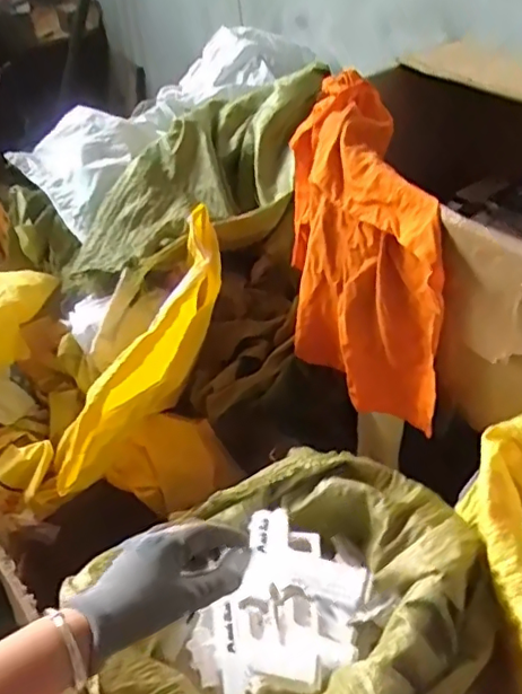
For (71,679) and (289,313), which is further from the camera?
(289,313)

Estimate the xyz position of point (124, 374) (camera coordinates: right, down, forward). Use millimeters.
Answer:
(-203, 41, 942)

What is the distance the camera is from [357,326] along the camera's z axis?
93.5 centimetres

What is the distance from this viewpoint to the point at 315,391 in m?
1.446

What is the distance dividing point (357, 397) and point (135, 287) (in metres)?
0.451

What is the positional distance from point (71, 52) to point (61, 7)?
1.203ft

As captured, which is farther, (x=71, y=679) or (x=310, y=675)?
(x=310, y=675)

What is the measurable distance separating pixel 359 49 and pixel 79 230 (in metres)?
0.797

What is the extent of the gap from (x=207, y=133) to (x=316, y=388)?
60.1 cm

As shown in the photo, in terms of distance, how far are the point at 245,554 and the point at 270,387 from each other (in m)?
0.575

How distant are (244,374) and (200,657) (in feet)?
1.613

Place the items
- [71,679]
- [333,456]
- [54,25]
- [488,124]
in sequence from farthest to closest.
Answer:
[54,25]
[488,124]
[333,456]
[71,679]

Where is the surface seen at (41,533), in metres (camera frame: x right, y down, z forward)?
(-0.342, 0.291, 0.981)

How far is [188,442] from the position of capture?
111.1 centimetres

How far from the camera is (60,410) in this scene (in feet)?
3.918

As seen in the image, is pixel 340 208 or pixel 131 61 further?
pixel 131 61

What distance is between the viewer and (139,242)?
4.013 ft

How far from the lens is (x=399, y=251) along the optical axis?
845 millimetres

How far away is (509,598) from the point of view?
686mm

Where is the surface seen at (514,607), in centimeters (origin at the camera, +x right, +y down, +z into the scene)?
(27.7, 28.5, 68.0)

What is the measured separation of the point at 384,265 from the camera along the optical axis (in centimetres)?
86.0

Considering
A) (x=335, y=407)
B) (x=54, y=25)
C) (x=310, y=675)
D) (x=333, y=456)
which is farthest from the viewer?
(x=54, y=25)

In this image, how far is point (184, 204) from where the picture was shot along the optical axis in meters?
1.242
